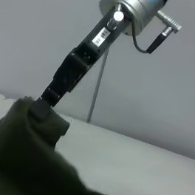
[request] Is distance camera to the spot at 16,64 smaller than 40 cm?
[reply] No.
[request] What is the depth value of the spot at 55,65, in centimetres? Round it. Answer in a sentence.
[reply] The distance from the camera to the spot at 55,65 is 90 cm.
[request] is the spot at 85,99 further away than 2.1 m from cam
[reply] No.
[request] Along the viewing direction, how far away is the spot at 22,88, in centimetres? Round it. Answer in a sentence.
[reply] From the viewpoint of this photo, the spot at 22,88 is 93 cm away.
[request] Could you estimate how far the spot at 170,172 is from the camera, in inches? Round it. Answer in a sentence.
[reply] The spot at 170,172 has a depth from the camera of 30 in.
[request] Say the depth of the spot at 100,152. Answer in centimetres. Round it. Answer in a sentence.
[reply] In camera coordinates, the spot at 100,152 has a depth of 75 cm.
